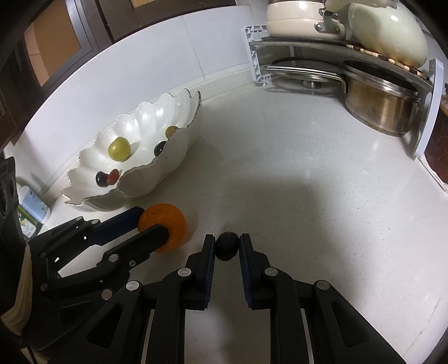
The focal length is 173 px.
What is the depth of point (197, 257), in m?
0.094
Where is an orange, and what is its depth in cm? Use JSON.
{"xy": [170, 222], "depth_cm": 14.0}
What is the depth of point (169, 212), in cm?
14.3
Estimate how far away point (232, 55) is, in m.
0.350
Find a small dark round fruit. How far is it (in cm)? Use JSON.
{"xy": [227, 248], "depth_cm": 11.1}
